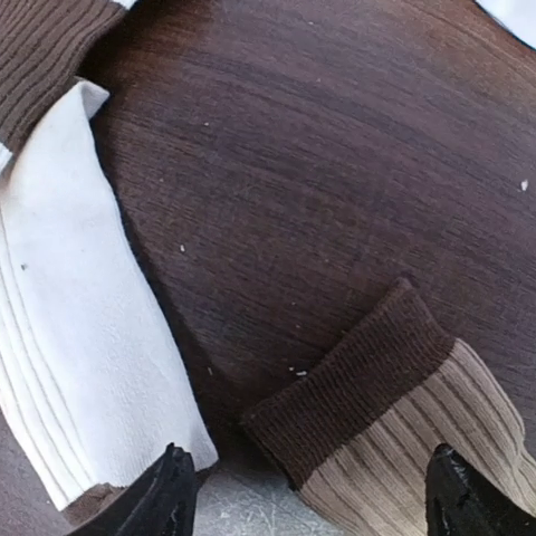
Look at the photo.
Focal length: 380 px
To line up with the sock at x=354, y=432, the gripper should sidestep right.
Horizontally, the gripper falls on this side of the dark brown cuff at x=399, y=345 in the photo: left
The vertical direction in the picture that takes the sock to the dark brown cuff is up.
